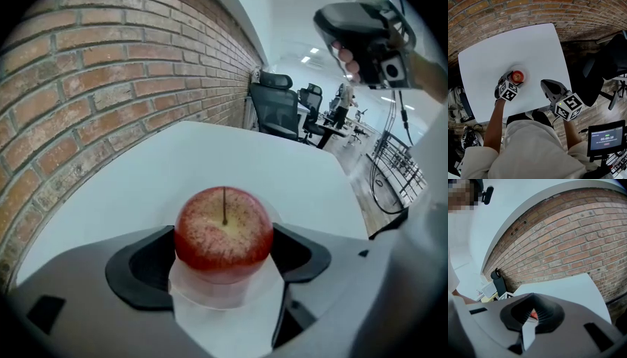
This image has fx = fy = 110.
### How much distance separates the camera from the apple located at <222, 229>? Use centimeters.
8 cm

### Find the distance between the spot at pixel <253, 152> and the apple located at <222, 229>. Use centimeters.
23 cm

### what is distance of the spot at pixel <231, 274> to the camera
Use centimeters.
7 cm

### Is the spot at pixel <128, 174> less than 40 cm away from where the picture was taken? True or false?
true

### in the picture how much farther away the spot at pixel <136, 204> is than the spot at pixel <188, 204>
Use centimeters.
7 cm

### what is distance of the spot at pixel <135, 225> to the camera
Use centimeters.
14 cm

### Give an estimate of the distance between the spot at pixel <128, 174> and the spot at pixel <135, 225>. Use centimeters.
13 cm

